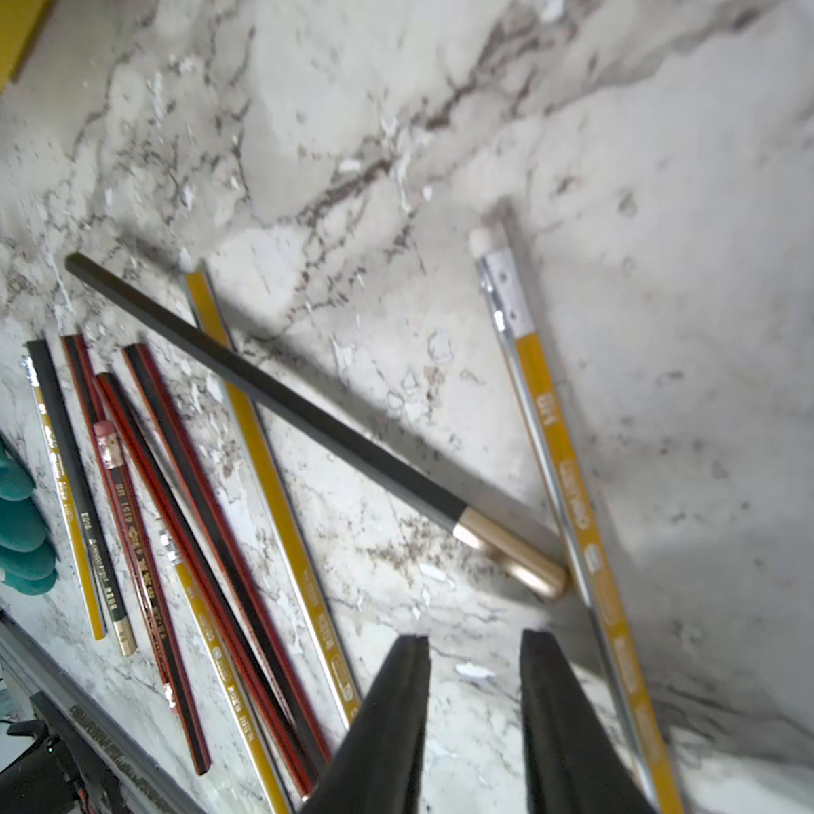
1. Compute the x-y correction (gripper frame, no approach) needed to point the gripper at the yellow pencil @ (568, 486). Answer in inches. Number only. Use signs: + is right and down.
0.8, -1.5
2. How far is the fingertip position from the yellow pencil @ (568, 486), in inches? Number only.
1.7
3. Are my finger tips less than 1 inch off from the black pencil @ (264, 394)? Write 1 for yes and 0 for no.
0
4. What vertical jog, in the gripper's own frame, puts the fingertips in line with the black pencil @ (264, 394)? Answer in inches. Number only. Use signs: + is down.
-1.4
